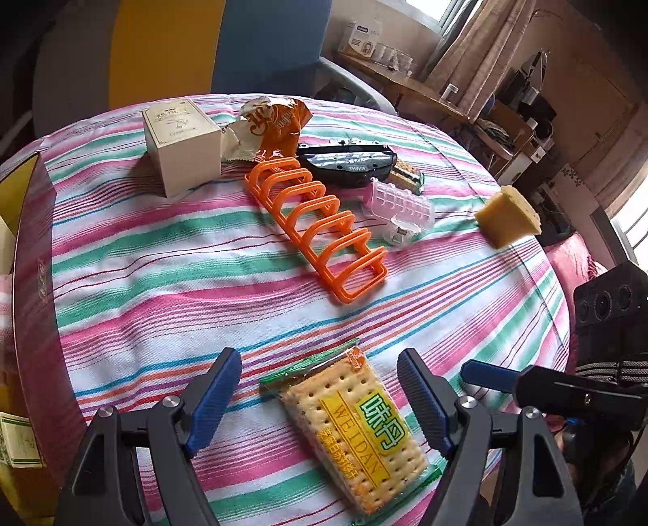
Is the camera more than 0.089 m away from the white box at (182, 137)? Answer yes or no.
Yes

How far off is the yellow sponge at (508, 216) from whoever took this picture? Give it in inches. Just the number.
9.8

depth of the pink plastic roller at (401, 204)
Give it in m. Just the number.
0.205

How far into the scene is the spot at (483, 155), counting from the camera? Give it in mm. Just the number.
1368

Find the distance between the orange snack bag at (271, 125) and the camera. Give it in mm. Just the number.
193

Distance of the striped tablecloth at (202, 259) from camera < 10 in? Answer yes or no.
Yes

